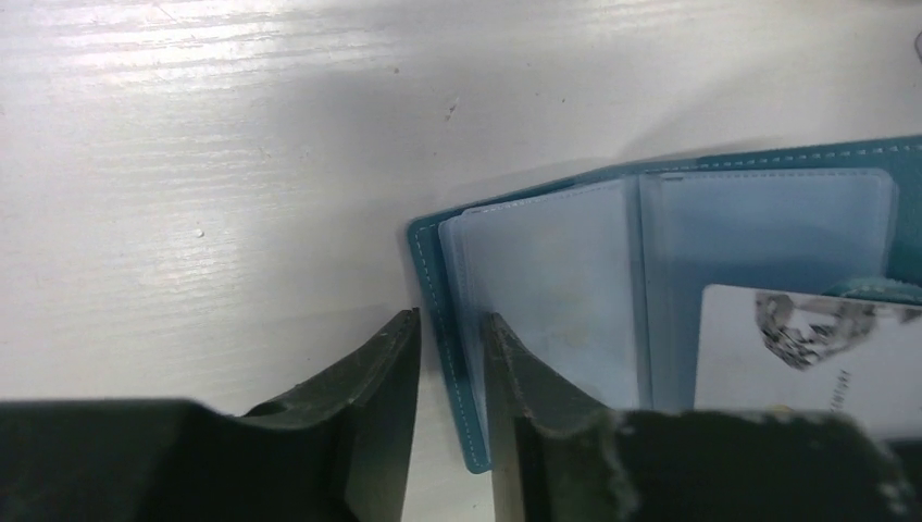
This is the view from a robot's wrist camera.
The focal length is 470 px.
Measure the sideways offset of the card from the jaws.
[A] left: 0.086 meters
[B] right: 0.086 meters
[B]

